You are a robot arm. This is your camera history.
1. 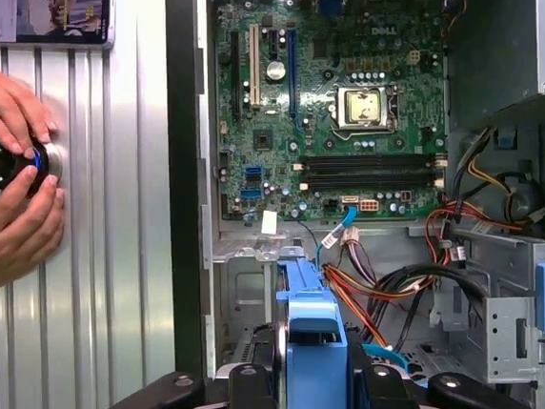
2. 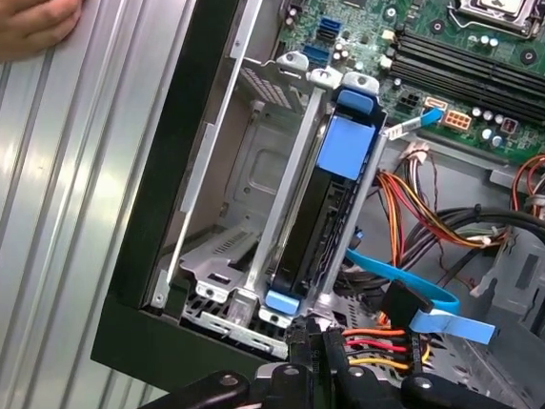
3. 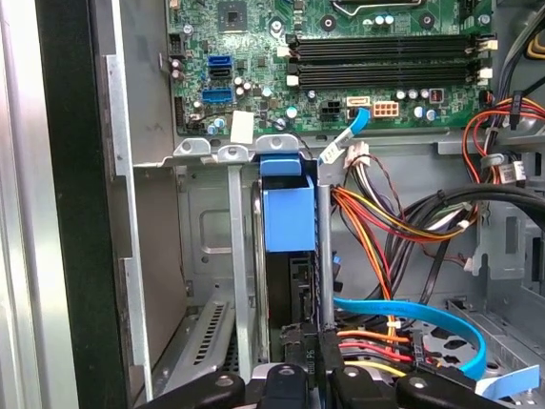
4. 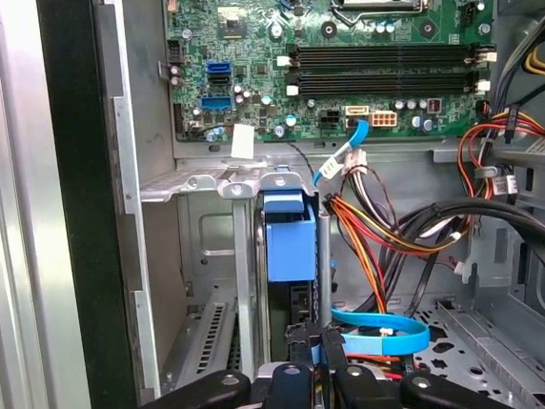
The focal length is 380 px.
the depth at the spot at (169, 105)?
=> 291 mm
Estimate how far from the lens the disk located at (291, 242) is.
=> 165 mm
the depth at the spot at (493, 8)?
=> 286 mm
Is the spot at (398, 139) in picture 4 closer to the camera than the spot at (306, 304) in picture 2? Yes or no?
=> no
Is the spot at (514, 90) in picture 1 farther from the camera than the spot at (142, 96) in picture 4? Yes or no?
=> yes
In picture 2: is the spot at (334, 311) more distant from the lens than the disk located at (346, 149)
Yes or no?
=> yes
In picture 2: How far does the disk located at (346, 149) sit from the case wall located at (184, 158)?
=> 78 mm
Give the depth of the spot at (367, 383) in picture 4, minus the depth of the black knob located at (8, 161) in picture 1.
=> -299 mm
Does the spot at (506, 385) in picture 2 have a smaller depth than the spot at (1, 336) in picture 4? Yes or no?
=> yes
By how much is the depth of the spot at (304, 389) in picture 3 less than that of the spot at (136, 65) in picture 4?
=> 122 mm
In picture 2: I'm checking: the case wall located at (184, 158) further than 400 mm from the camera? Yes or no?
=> no
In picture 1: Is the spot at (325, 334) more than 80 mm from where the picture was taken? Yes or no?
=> yes
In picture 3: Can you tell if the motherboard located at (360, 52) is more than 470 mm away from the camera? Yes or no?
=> no
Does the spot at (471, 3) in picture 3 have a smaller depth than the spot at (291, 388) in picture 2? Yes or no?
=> no
